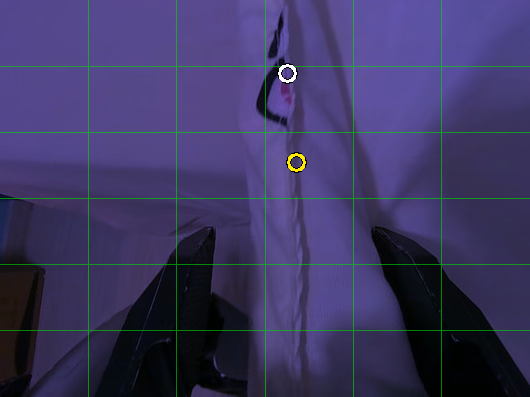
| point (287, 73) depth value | 9.5 centimetres |
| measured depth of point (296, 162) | 8.7 centimetres |
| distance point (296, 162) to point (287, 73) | 2.7 centimetres |
